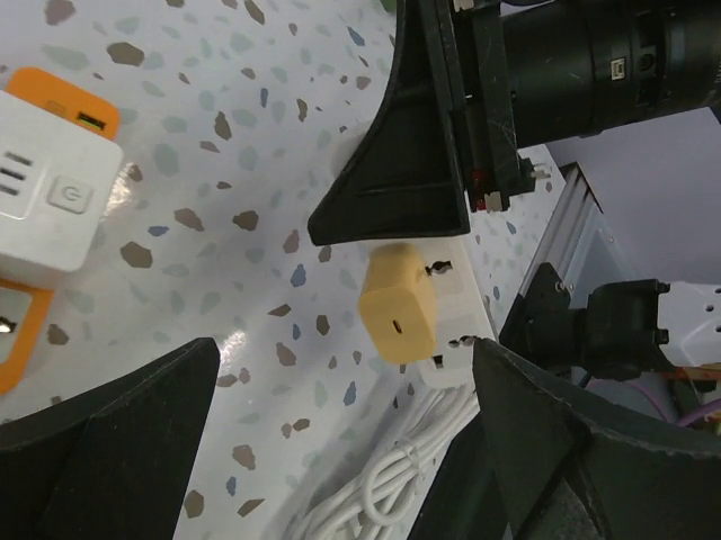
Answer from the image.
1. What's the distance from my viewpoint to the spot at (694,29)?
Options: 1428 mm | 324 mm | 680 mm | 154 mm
154 mm
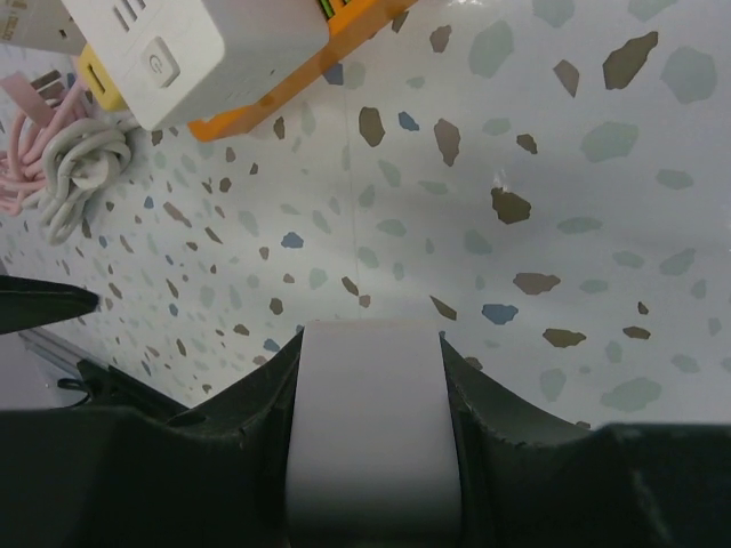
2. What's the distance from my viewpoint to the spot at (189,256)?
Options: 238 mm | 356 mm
356 mm
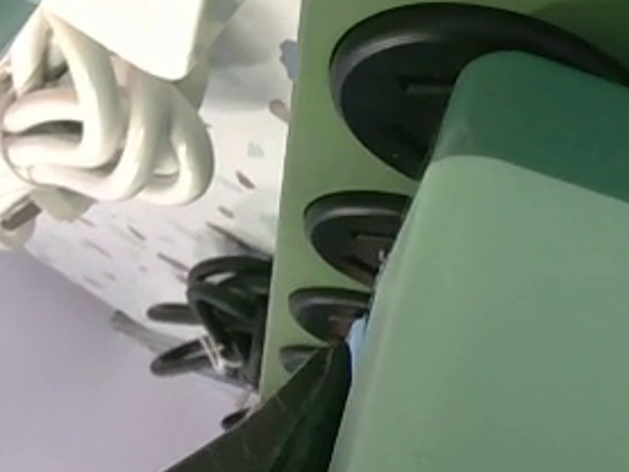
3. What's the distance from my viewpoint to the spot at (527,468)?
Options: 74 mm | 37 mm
74 mm
